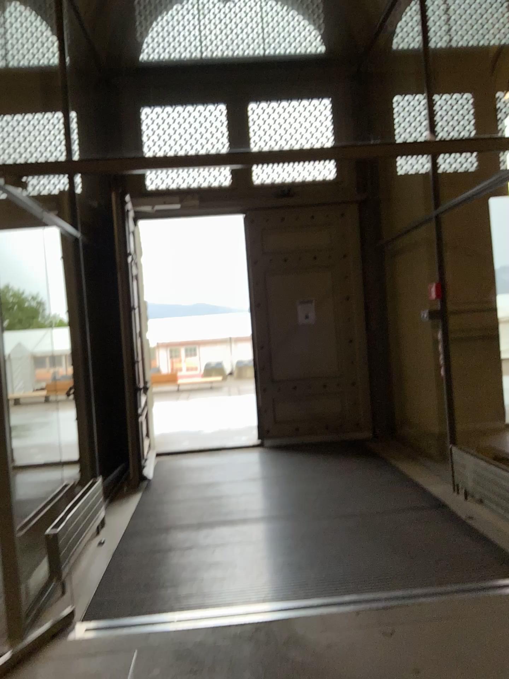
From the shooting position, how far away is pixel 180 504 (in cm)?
485

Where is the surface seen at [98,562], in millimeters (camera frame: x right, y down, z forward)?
(-1039, 1482, 3754)

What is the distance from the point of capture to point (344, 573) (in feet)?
10.8

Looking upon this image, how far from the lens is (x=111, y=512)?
4.86 m

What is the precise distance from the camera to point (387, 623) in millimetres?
2689

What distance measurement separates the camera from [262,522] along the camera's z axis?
4.25 meters

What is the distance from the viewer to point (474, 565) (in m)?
3.27

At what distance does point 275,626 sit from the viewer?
2.74 metres

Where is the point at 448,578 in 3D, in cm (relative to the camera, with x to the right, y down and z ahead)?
(105, 132, 311)

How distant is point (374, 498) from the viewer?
4617 mm

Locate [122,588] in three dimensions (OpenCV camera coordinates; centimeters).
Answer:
(-78, 146, 331)

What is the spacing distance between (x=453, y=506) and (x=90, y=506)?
2663 mm

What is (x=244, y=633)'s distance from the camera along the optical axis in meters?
2.70

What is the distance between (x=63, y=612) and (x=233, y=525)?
1451 millimetres
